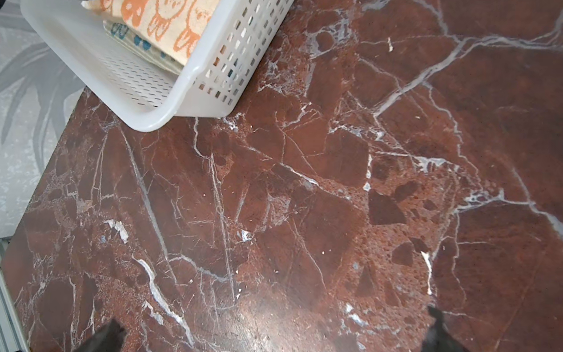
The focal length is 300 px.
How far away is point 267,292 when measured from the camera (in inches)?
10.70

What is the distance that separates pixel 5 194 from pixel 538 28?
0.743m

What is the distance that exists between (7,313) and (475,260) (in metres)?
0.639

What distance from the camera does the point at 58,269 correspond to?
41.9 centimetres

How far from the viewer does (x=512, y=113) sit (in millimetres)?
211

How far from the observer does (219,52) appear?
225mm

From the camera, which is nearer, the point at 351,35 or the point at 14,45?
the point at 351,35

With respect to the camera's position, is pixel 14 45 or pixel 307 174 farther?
pixel 14 45

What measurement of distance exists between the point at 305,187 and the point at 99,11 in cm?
35.1

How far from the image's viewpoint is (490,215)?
208mm

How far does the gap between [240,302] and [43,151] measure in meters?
0.483

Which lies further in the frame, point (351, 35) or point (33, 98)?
point (33, 98)

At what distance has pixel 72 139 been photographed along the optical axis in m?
0.450

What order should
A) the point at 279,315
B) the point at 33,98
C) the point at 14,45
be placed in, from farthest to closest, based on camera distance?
1. the point at 33,98
2. the point at 14,45
3. the point at 279,315

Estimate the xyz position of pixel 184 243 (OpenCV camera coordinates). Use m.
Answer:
(-0.106, 0.068, 0.322)

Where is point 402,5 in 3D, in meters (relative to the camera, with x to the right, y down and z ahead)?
(0.100, -0.133, 0.252)

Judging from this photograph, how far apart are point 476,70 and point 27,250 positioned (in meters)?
0.625

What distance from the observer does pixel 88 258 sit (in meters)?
0.391

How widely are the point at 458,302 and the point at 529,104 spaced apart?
0.132 m

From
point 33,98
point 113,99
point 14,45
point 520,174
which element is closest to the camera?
point 520,174

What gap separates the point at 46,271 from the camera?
0.433 meters

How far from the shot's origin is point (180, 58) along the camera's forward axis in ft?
0.923

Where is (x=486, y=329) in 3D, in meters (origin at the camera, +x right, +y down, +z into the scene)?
(0.130, 0.091, 0.202)
